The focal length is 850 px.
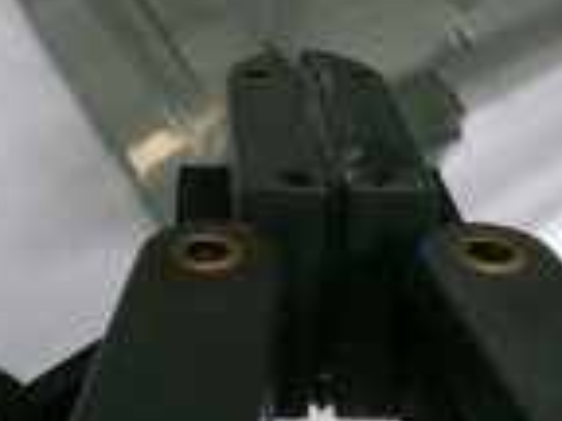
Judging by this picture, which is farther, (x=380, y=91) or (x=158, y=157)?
(x=158, y=157)

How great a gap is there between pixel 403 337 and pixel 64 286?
7.9cm

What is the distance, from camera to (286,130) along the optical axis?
0.305 ft

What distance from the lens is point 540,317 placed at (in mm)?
69

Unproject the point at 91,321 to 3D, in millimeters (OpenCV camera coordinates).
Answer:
(-32, 19, 145)

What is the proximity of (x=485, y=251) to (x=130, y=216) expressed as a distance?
0.09 meters

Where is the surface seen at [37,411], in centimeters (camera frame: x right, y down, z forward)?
(-1.9, 1.6, 6.7)

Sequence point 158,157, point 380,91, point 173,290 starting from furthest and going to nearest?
1. point 158,157
2. point 380,91
3. point 173,290

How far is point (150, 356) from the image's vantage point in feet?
0.21

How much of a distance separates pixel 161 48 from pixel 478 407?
0.216 feet

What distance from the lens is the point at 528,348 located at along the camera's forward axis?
0.07 metres

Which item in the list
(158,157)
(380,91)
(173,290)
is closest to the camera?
(173,290)

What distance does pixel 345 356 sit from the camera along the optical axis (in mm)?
87

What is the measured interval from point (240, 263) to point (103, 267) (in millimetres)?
81

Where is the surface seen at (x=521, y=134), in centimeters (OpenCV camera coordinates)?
(5.6, -1.8, 20.2)

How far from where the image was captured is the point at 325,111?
0.321ft

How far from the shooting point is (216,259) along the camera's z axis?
0.250 feet

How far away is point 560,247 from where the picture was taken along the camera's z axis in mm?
189

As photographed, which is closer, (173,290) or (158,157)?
(173,290)

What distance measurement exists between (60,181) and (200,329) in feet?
0.32

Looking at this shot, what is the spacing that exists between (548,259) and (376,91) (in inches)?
1.31

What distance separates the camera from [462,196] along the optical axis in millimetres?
186
